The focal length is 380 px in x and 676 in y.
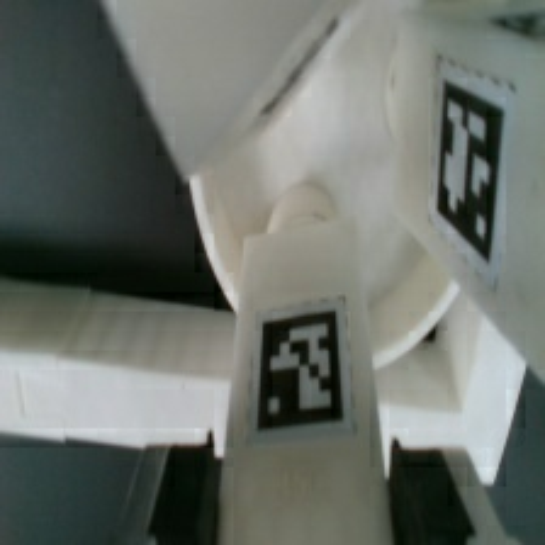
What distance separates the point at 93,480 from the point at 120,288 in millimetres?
66

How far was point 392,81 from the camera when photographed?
0.444ft

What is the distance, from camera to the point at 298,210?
0.144m

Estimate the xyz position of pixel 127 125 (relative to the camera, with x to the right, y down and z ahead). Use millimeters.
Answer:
(-58, -32, 152)

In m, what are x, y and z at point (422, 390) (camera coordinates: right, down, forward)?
(0.058, 0.028, 0.154)

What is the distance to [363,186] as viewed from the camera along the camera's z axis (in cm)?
14.7

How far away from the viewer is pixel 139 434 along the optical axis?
14.9 centimetres

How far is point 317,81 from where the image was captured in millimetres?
139

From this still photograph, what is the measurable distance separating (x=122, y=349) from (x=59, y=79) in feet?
0.206

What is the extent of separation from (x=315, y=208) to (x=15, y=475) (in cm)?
17.1

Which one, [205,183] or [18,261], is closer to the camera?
[205,183]

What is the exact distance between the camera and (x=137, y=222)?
161 mm

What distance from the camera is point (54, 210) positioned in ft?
0.527

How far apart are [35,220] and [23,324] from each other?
0.026 meters

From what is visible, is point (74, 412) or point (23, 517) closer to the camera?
point (74, 412)

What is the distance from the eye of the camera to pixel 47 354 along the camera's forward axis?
0.143 metres

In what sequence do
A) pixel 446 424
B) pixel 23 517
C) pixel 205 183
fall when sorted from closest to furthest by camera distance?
pixel 205 183 < pixel 446 424 < pixel 23 517

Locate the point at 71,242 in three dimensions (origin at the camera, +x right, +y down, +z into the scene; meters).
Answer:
(-0.087, -0.006, 0.164)

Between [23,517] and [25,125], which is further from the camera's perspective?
[23,517]

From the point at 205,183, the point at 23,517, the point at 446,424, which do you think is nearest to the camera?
the point at 205,183

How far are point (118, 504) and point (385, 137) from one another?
0.165 metres

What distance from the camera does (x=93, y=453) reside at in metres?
0.191

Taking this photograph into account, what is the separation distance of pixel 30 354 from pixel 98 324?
24 mm
